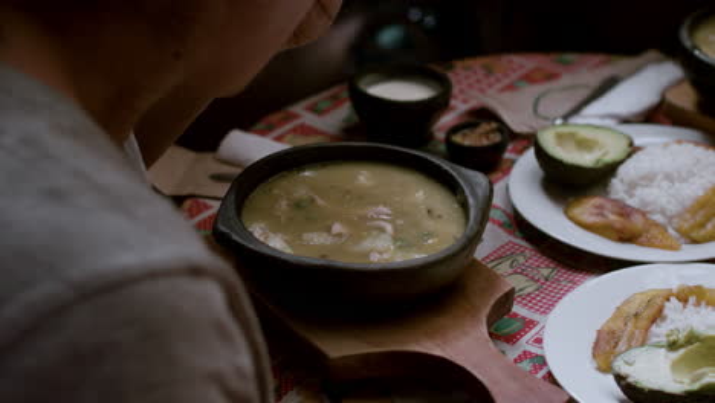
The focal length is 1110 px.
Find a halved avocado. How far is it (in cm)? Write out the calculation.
Pixel: (581, 153)
Opposite edges: (537, 154), (630, 150)
Span in the image = sqrt((630 - 537)**2 + (154 - 150)**2) = 93 px
Physical span ~ 8.9 cm
Distance = focal length * physical span / span in the image = 1110 * 8.9 / 93 = 106.2 cm
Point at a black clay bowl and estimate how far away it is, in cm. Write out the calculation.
Pixel: (352, 274)
Opposite edges: (217, 240), (483, 225)
Span in the image = sqrt((483 - 217)**2 + (240 - 225)**2) = 266 px
Physical span ~ 20.3 cm
Distance = focal length * physical span / span in the image = 1110 * 20.3 / 266 = 84.7 cm
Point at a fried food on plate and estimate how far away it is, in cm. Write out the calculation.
Pixel: (619, 222)
Opposite edges: (567, 203), (679, 243)
Span in the image = sqrt((679 - 567)**2 + (243 - 203)**2) = 119 px
Physical span ~ 10.5 cm
Distance = focal length * physical span / span in the image = 1110 * 10.5 / 119 = 97.9 cm
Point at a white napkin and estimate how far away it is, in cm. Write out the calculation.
Pixel: (631, 95)
Opposite edges: (569, 121), (680, 67)
Span in the image = sqrt((680 - 569)**2 + (121 - 67)**2) = 123 px
Physical span ~ 13.3 cm
Distance = focal length * physical span / span in the image = 1110 * 13.3 / 123 = 120.0 cm
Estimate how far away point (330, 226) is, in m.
0.907
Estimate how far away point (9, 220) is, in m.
0.559
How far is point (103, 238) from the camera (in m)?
0.558
